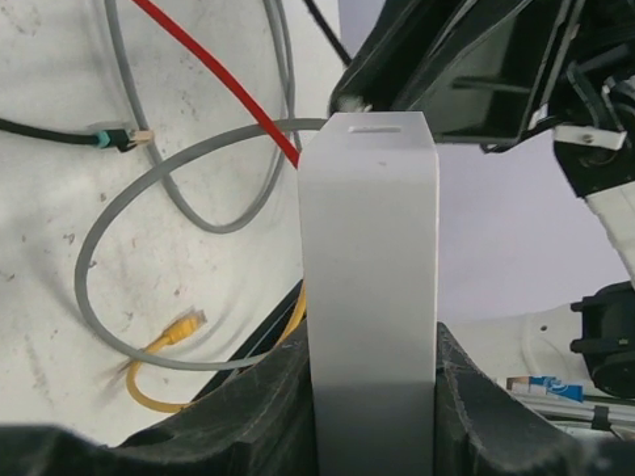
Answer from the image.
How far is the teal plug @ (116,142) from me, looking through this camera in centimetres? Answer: 39.5
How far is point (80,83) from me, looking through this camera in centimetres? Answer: 37.1
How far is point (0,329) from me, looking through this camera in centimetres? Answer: 32.8
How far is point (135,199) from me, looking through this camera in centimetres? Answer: 42.4
